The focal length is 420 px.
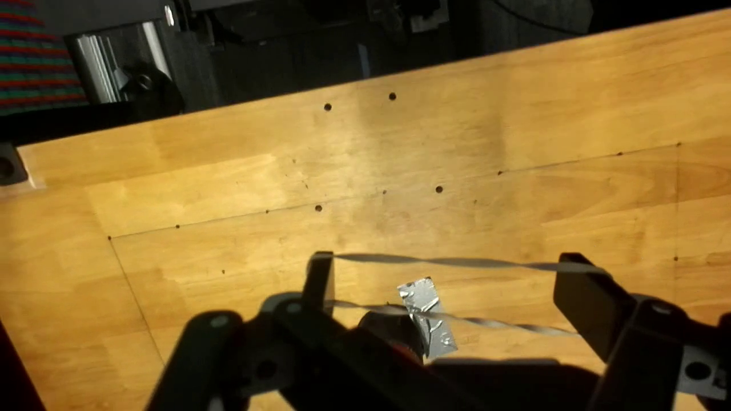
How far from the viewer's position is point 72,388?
0.709 m

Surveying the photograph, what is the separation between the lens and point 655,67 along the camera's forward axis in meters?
0.497

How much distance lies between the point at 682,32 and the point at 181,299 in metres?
0.745

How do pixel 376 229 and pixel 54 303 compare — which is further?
pixel 54 303

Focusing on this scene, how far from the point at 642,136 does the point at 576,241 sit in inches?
6.09

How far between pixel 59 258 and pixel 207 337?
677mm

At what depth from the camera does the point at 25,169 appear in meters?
0.587

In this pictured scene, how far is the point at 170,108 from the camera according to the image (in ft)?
4.905

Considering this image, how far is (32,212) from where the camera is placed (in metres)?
0.607

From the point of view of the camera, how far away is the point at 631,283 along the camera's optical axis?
589mm

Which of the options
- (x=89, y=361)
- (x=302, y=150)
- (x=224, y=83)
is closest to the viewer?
(x=302, y=150)

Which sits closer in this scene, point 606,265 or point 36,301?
point 606,265

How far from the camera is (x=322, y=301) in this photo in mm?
127

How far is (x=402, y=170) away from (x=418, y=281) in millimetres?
157

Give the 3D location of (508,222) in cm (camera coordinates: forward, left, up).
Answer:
(56.9, -19.3, -1.9)

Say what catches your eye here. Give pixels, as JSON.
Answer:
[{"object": "elastic", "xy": [400, 258]}]

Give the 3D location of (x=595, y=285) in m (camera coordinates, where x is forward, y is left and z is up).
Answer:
(0.133, -0.073, -0.025)

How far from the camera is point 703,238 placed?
1.844 ft
